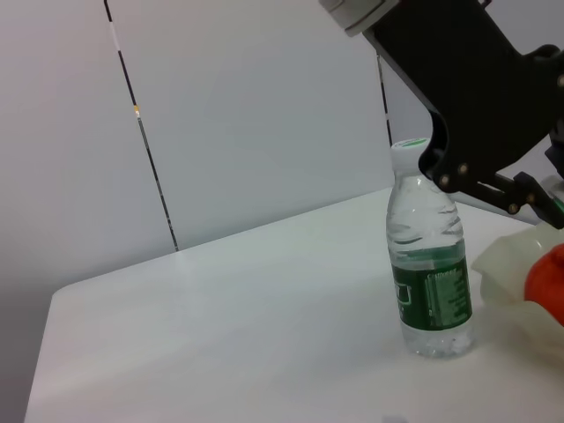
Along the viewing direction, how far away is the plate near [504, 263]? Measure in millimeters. 482 mm
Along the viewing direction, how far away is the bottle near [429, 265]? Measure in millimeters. 413 mm
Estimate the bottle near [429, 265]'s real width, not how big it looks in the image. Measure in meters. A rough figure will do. 0.06 m
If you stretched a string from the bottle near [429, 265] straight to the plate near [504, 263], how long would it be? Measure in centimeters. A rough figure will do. 11 cm
